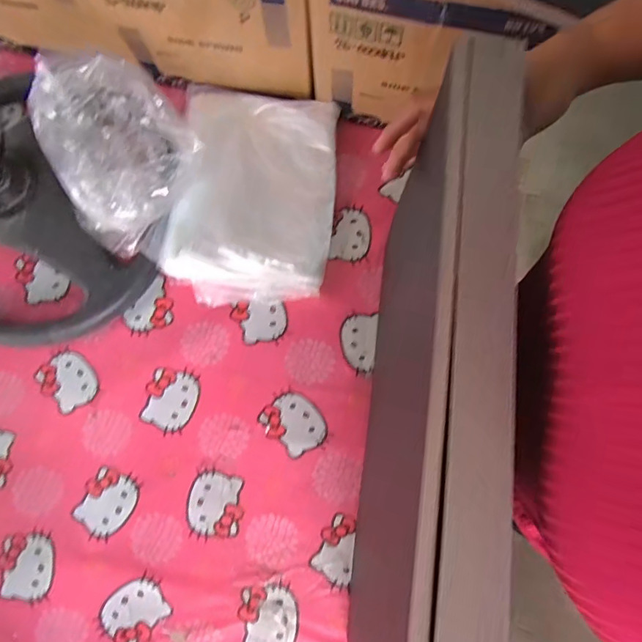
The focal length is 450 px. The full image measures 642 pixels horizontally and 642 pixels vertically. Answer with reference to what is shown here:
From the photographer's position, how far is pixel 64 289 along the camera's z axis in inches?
25.21

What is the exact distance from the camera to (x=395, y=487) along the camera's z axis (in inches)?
21.90

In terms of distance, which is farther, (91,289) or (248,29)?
(91,289)

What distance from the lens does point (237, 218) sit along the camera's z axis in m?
0.63

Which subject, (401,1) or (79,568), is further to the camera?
(79,568)

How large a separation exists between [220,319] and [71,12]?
0.45 meters

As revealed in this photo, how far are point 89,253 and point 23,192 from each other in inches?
4.13

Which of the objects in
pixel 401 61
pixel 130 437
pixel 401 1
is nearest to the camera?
pixel 401 1

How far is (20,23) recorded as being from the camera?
0.63 m

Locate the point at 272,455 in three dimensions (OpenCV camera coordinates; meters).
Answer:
(-0.064, 0.180, 0.601)

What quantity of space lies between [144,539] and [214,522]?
9.4 cm

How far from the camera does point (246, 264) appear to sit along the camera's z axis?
0.61 metres

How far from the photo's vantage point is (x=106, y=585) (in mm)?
579

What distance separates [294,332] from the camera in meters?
0.62

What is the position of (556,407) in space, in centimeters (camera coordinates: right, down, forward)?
(14.3, 5.2, 27.2)

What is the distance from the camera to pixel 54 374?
62.3 cm

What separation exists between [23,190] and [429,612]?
63.9 centimetres

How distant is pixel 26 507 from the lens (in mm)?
593

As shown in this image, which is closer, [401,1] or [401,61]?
[401,1]

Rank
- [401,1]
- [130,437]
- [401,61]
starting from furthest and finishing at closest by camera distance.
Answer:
[130,437] > [401,61] > [401,1]

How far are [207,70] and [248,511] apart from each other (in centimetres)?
60.9

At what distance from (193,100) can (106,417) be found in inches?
18.45

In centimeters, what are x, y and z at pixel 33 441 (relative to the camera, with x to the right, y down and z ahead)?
(-38.9, 16.3, 60.9)
